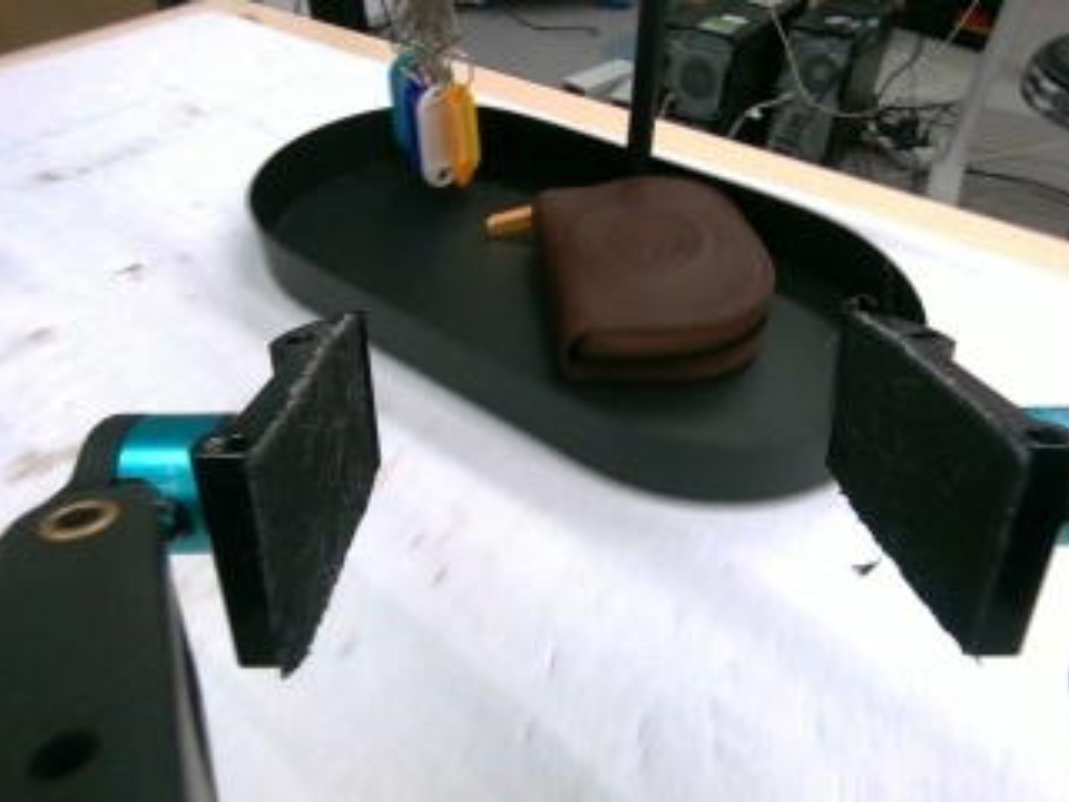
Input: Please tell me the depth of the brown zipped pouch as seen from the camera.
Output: 27.1 centimetres
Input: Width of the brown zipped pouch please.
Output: 8.3 centimetres
